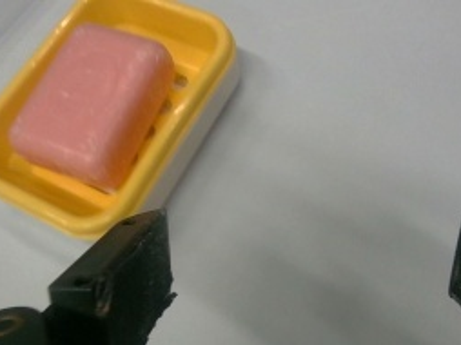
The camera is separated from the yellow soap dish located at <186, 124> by 18.8 cm.
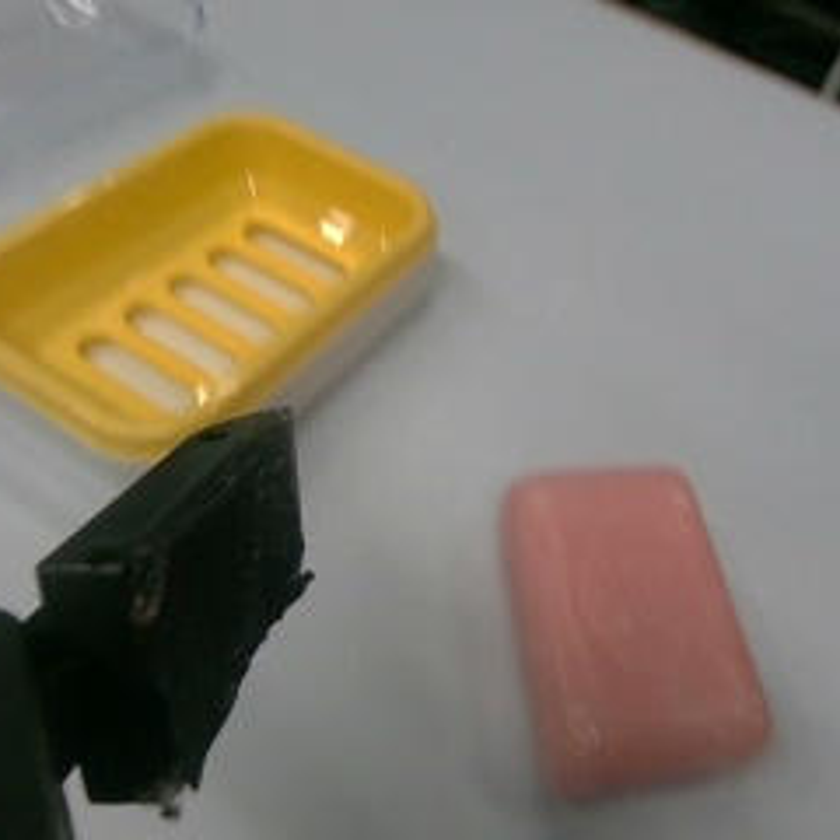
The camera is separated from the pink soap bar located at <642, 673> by 17.3 cm.
